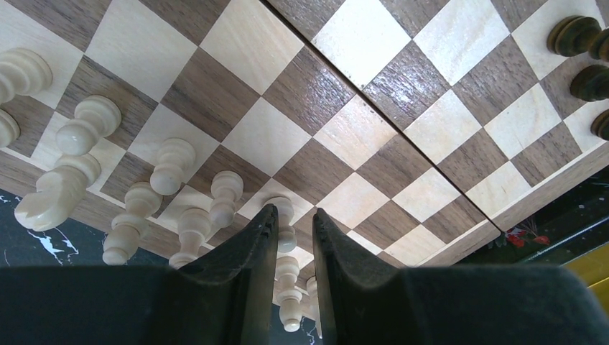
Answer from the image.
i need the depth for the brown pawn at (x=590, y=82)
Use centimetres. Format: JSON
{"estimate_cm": 13.6}

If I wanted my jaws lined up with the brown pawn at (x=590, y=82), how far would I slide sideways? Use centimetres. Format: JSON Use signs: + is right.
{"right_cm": 13.2}

